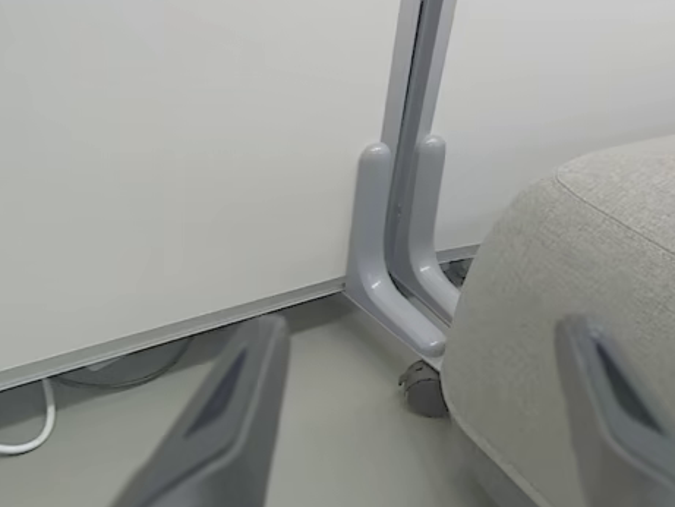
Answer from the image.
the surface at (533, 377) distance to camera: 50 centimeters
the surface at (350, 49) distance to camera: 70 centimeters
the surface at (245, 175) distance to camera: 70 centimeters
